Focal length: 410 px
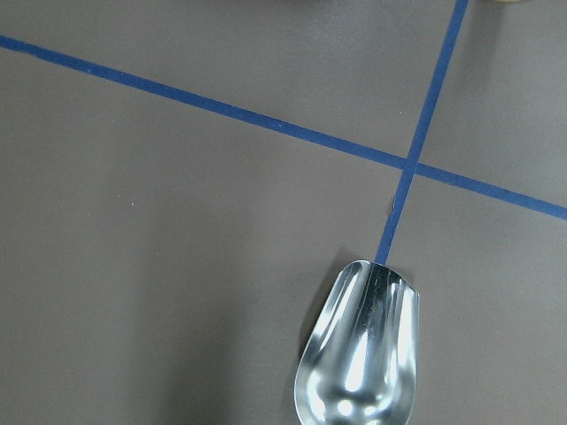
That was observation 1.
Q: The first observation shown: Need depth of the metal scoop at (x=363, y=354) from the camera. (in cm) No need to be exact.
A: 34
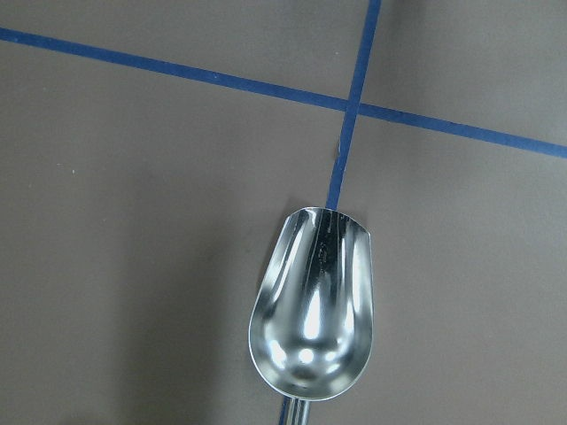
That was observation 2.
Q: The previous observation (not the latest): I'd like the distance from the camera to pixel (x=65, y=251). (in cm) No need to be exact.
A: 35
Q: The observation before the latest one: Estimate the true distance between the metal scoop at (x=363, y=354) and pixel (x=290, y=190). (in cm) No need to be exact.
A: 15
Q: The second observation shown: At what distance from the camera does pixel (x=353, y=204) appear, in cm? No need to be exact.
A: 35
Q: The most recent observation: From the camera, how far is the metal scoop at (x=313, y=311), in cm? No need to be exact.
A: 33
